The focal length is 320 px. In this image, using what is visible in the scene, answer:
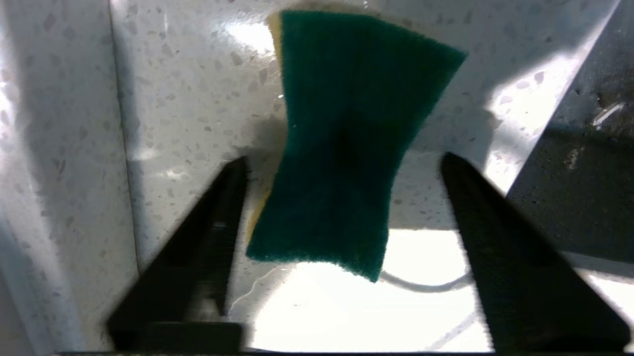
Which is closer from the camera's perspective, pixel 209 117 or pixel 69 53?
pixel 69 53

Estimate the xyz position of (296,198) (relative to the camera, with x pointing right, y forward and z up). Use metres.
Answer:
(-0.008, 0.120, -0.006)

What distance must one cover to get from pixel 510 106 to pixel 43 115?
0.146 m

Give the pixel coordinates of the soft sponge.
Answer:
(347,143)

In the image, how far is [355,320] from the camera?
17.4cm

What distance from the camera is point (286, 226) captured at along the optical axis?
126mm

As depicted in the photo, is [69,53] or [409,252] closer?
[69,53]

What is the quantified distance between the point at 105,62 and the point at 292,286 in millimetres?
124

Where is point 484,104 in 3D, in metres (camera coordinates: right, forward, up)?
(0.059, 0.114, 0.028)

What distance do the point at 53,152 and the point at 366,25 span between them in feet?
0.324

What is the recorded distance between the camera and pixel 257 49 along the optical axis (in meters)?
0.109

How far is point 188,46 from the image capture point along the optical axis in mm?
109

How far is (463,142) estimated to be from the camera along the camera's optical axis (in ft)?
0.399

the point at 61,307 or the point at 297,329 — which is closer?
the point at 61,307

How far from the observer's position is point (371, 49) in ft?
0.320

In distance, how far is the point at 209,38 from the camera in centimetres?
10.8

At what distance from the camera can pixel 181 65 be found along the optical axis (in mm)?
112
